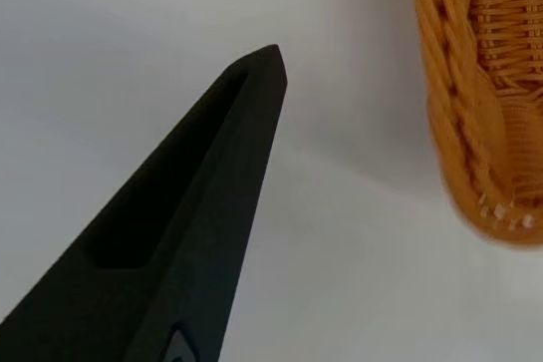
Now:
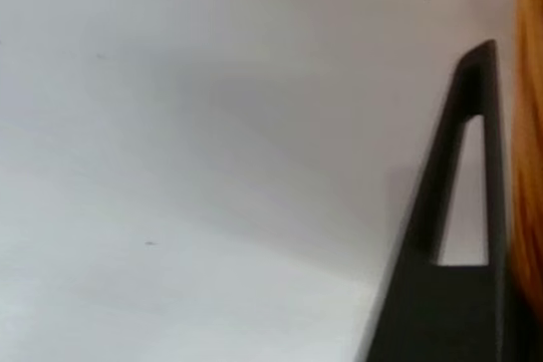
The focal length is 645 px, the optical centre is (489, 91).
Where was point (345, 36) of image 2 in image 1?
[341, 10]
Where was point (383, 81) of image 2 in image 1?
[364, 35]
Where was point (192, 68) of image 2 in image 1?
[262, 33]
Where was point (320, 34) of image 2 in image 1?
[327, 9]
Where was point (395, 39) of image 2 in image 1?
[368, 10]
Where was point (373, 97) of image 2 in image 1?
[360, 46]
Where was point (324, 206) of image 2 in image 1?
[340, 123]
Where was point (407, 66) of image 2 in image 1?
[377, 26]
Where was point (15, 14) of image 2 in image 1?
[176, 8]
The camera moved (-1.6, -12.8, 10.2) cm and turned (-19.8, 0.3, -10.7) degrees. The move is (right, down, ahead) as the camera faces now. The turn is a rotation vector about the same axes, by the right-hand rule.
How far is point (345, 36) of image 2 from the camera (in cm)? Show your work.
Match in image 1: (341, 10)
Lens distortion: small
With the camera's turn undone = (341, 10) rotated by (19.8, -0.3, 10.7) degrees = (362, -267)
Shift in y = -267 - 36 = -303 px
Pixels from centre = -267 - 91 = -358 px
Depth = (focal length · move down - pixels from centre · move ahead) / shift = (645 · (-12.8) - (-358) · 10.2) / (-303) = (-8256 - (-3651.6)) / (-303) = -4604.4 / (-303) = 15.2 cm
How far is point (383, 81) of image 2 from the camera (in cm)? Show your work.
Match in image 1: (364, 35)
Lens distortion: small
With the camera's turn undone = (364, 35) rotated by (19.8, -0.3, 10.7) degrees = (384, -232)
Shift in y = -232 - 81 = -313 px
Pixels from centre = -232 - 91 = -323 px
Depth = (focal length · move down - pixels from centre · move ahead) / shift = (645 · (-12.8) - (-323) · 10.2) / (-313) = (-8256 - (-3294.6)) / (-313) = -4961.4 / (-313) = 15.9 cm
